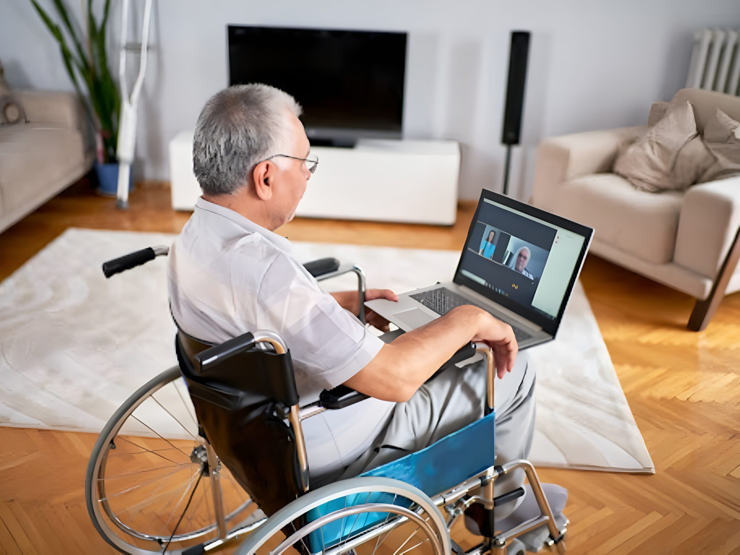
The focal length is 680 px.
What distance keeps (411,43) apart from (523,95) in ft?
2.27

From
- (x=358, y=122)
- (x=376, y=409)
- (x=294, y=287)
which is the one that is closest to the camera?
(x=294, y=287)

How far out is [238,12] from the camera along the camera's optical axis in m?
3.78

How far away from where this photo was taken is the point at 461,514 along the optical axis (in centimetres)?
154

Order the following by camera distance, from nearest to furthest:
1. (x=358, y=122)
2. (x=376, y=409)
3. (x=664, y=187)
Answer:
(x=376, y=409)
(x=664, y=187)
(x=358, y=122)

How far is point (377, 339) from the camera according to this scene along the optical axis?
1.10 metres

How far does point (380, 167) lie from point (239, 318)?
8.58ft

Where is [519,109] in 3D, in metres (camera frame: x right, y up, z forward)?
(0.79, 0.89, 3.58)

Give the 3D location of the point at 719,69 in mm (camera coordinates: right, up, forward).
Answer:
(1407, 837, 2744)

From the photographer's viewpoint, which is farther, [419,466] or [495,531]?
[495,531]

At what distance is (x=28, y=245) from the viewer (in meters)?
3.20

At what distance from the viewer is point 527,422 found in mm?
1460

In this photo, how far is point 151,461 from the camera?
1864 mm

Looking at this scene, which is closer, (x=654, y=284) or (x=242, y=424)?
(x=242, y=424)

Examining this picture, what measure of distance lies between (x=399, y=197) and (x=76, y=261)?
64.1 inches

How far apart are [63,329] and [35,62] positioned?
2.27 m

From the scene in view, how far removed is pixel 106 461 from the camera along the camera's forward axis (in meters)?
1.55

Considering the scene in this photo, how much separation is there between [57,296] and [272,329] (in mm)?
1994

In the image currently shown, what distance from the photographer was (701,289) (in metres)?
2.53

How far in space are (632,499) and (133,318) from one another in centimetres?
182

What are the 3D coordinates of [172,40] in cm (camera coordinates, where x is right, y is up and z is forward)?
(-113, 135, 385)

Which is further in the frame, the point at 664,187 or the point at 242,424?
the point at 664,187

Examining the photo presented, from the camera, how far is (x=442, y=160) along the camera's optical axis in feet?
11.7
